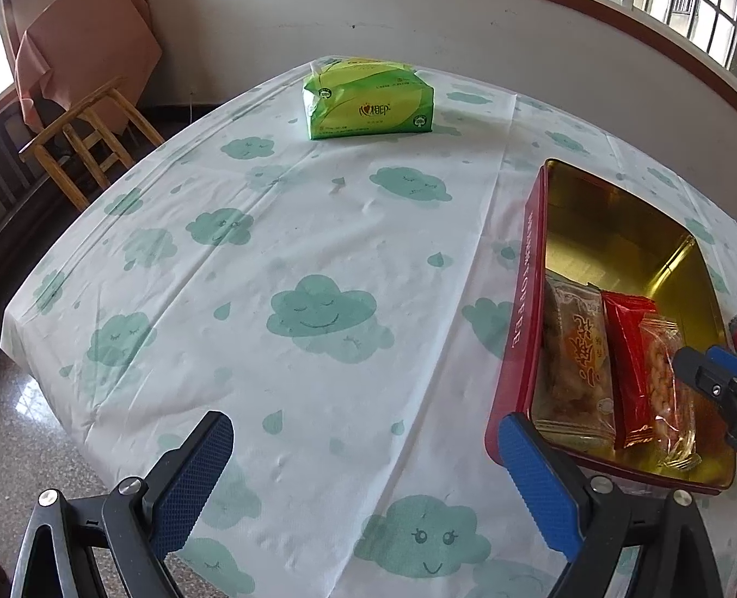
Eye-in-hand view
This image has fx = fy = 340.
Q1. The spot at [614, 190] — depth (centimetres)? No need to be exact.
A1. 22 centimetres

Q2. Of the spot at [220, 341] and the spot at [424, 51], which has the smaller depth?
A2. The spot at [220, 341]

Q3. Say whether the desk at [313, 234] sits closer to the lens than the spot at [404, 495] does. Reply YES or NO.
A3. NO

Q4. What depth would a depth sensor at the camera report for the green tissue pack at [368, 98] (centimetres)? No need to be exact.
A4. 30 centimetres

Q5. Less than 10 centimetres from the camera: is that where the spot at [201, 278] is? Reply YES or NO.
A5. NO

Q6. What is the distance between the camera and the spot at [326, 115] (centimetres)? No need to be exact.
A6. 30 centimetres

